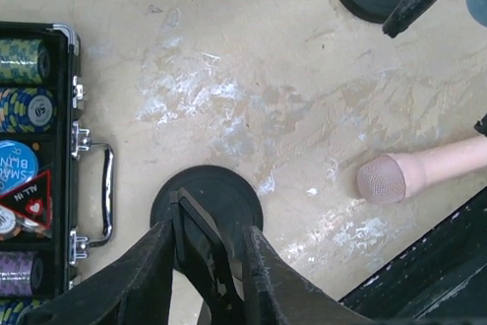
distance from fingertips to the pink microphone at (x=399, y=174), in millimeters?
292

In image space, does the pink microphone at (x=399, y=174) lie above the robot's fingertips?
yes

